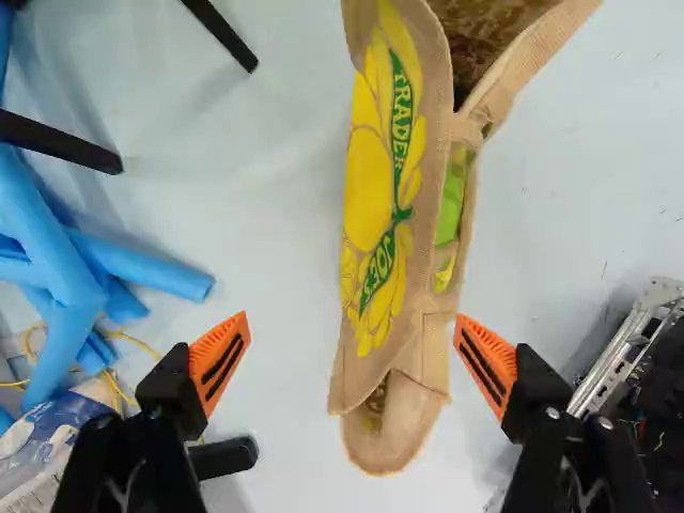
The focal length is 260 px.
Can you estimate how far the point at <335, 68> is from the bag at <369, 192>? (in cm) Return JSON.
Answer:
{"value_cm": 28.4}
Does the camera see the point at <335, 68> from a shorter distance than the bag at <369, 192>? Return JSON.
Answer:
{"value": false}
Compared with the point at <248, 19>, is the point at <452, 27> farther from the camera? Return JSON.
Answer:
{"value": false}
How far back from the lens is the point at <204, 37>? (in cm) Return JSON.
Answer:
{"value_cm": 47.9}
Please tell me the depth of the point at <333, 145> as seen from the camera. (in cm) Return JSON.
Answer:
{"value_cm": 48.4}
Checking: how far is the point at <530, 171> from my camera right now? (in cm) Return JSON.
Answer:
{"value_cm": 45.9}
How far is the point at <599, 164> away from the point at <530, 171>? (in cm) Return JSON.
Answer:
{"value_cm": 11.9}
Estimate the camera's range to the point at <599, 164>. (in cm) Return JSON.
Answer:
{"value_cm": 44.6}
